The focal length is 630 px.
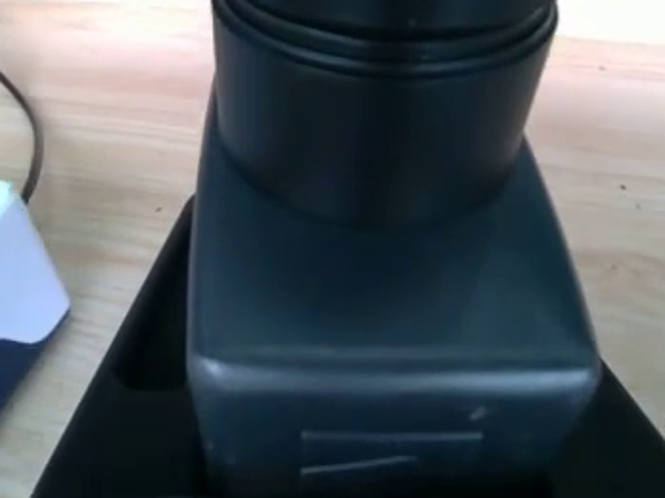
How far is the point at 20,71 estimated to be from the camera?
407mm

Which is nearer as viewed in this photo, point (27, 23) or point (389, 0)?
point (389, 0)

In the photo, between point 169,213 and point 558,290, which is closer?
point 558,290

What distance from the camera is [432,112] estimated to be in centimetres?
6.2

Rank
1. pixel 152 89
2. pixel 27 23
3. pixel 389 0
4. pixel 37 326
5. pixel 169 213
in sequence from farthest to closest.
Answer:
pixel 27 23 > pixel 152 89 > pixel 169 213 > pixel 37 326 > pixel 389 0

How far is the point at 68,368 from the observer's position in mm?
235

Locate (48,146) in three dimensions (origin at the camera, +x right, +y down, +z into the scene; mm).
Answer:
(-162, -58, 346)

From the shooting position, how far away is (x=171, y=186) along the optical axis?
1.046 ft

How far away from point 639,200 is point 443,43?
288mm

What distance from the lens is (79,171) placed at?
12.97 inches

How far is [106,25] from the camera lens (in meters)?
0.456

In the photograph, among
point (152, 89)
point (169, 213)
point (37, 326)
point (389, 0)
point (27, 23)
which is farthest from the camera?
point (27, 23)

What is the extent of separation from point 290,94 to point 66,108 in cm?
35.9

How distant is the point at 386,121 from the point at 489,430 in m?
0.033

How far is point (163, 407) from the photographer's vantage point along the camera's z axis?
0.251 ft

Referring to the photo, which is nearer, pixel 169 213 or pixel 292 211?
pixel 292 211

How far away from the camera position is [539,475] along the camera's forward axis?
0.072 meters

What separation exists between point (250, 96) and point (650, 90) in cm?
38.4

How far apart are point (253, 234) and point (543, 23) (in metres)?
0.037

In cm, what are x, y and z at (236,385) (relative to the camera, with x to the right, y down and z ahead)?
(-0.9, 1.3, 5.9)

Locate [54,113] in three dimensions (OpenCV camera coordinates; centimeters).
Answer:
(-17.0, -8.3, 37.0)

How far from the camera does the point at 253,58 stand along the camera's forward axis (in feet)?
0.201

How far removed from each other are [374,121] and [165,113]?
1.087ft
